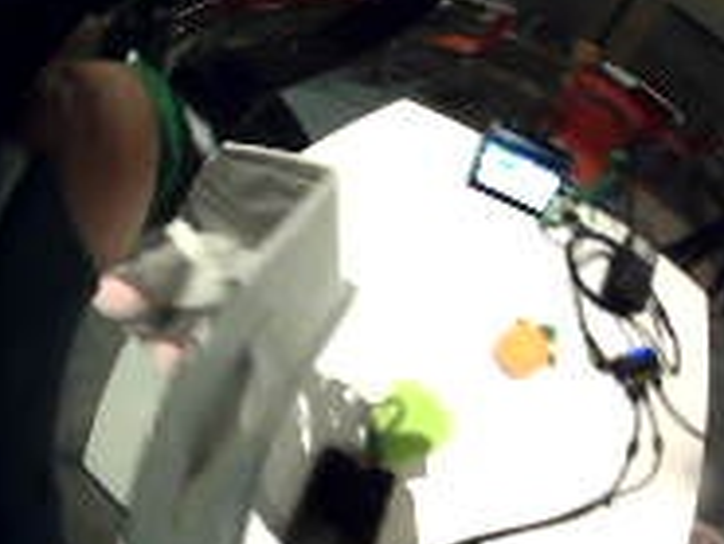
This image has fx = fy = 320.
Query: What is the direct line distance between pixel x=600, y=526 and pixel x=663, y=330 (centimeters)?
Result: 30.3 cm.
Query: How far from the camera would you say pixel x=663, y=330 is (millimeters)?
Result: 310 mm.
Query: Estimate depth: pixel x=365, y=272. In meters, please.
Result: 0.351 m.
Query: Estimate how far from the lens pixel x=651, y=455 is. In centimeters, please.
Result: 21.9 cm.
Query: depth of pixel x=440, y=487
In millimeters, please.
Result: 226 mm.
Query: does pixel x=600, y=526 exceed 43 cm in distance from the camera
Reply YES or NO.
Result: NO.
